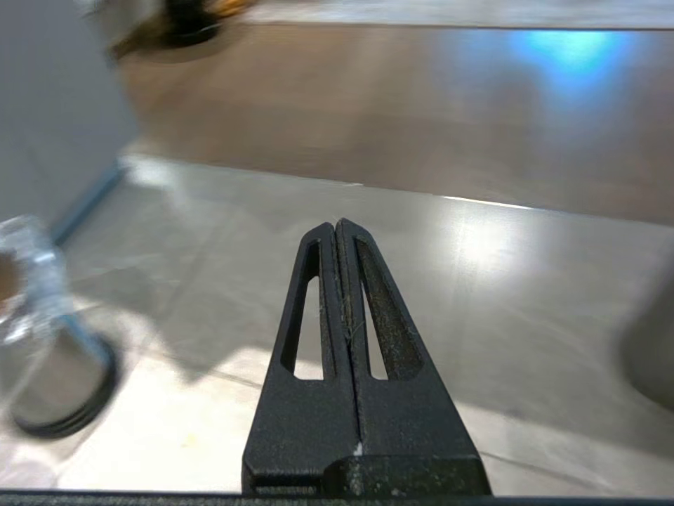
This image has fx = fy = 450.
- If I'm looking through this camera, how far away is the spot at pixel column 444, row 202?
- 1119 millimeters
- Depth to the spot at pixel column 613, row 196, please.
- 1110 millimeters
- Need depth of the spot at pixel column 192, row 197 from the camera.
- 1193 millimeters
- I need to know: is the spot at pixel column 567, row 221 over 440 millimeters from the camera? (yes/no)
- yes
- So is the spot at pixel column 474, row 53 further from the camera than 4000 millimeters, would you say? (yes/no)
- no
